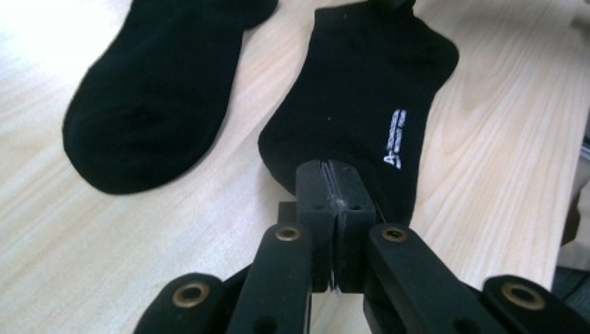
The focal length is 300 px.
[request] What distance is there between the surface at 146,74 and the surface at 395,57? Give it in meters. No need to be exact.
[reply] 0.16 m
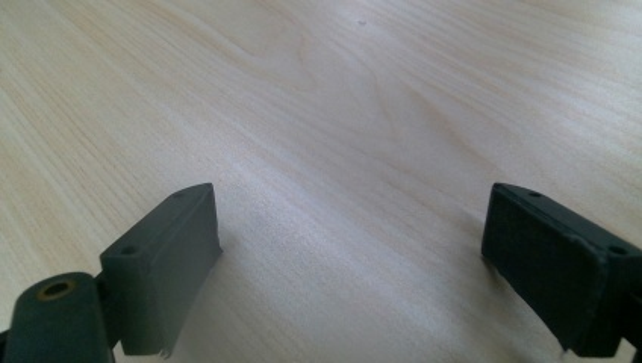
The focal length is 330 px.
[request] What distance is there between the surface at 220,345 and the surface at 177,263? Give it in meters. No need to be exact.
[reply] 0.03 m
